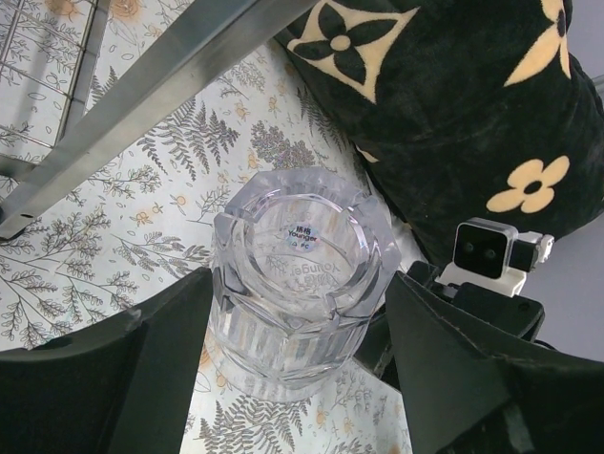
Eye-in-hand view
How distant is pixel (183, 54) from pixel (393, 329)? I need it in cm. roughly 11.1 cm
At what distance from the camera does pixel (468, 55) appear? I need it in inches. roughly 16.1 in
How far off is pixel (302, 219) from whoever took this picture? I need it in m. roughly 0.131 m
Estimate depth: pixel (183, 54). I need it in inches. roughly 3.7 in
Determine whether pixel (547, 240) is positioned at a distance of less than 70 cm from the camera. yes
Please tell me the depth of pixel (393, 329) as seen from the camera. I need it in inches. roughly 5.3 in
